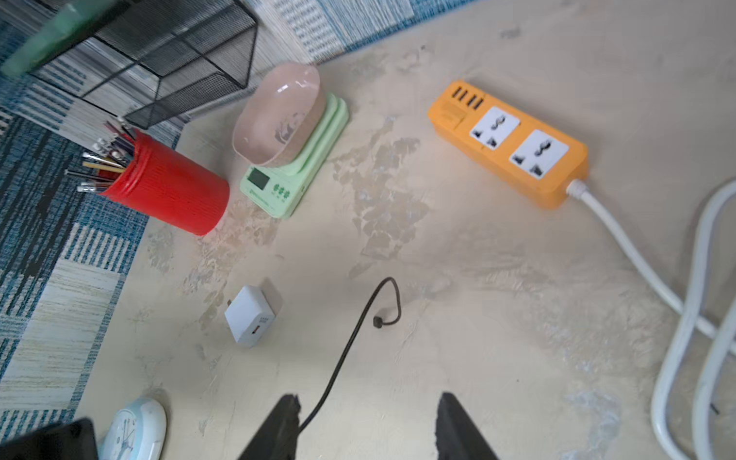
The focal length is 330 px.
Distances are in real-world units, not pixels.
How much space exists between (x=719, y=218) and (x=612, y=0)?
232 mm

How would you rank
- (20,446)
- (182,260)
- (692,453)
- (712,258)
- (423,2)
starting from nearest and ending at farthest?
1. (20,446)
2. (692,453)
3. (712,258)
4. (423,2)
5. (182,260)

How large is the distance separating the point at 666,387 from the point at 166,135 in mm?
955

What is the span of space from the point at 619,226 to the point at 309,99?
1.278 feet

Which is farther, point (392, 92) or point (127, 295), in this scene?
point (127, 295)

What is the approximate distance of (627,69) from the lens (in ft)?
0.983

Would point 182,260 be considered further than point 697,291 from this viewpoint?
Yes

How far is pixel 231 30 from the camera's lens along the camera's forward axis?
1.875 ft

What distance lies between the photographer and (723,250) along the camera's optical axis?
224 mm

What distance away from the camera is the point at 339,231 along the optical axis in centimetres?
41.2

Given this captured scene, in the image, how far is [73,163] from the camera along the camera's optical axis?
664 mm

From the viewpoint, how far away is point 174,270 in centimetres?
58.8

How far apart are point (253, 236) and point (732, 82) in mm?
536

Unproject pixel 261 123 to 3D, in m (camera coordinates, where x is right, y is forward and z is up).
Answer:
(-0.167, 0.513, 0.155)

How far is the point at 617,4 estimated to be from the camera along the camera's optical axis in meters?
0.327

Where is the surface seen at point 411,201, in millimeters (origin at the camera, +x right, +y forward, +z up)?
(49, 371, 30)

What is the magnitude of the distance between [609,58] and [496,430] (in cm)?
32.9

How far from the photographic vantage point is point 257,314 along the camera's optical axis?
0.402 m

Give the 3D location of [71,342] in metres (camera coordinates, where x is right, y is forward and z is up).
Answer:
(-0.593, 0.650, -0.209)

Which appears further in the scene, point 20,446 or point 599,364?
point 599,364

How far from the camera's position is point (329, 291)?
0.388 meters

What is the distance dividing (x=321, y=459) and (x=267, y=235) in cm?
28.1

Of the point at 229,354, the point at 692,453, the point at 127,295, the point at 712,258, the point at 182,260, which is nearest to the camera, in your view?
the point at 692,453
